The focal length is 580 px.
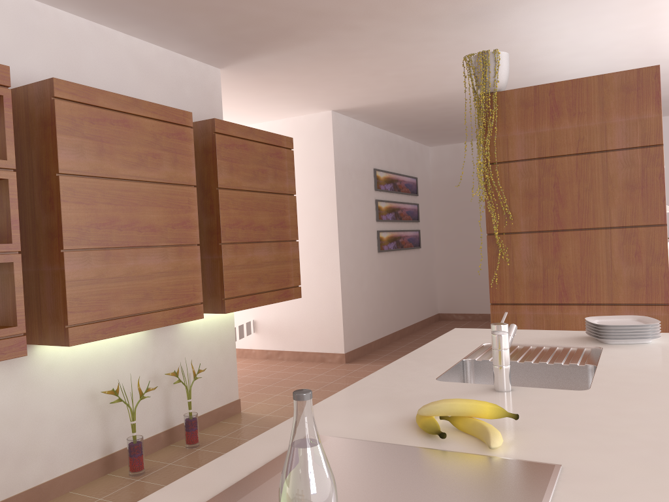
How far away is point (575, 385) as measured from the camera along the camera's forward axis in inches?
69.4

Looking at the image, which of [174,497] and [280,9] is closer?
[174,497]

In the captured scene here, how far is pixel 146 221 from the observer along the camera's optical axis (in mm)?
3020

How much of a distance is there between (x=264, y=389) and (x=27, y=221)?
8.77 ft

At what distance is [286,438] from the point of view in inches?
47.5

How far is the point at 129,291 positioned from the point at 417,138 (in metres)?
5.36

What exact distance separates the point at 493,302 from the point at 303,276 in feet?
9.43

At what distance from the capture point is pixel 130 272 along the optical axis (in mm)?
2911

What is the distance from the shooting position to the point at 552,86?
3.13 meters

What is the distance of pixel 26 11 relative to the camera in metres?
2.87

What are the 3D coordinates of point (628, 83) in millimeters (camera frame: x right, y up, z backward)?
(1498, 852, -2956)

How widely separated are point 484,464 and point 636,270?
237cm

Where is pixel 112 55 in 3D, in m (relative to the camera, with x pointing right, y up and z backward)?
(-1.28, 1.13, -3.33)

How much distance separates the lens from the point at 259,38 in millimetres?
3625

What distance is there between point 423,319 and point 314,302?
2.39 meters

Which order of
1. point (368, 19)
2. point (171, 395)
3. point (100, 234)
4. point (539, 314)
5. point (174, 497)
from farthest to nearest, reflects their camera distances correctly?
1. point (171, 395)
2. point (368, 19)
3. point (539, 314)
4. point (100, 234)
5. point (174, 497)

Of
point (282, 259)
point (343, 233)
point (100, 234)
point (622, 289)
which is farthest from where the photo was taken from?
point (343, 233)

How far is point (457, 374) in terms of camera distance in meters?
1.84

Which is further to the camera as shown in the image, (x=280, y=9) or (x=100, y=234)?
(x=280, y=9)

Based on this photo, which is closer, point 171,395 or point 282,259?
point 171,395

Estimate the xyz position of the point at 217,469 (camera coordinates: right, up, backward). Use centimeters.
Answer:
(-21, -40, -106)

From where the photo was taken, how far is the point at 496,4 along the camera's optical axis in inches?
129

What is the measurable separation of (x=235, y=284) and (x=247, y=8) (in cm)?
162
